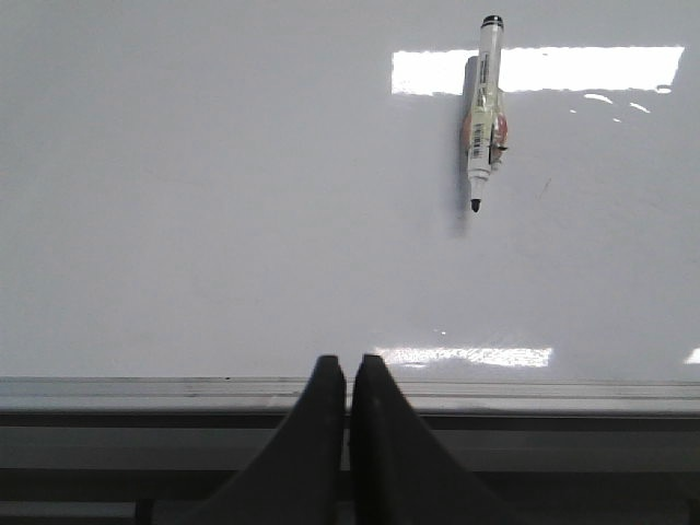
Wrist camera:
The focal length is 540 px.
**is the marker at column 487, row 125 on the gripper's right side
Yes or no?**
yes

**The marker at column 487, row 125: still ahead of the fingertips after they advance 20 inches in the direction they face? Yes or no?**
no

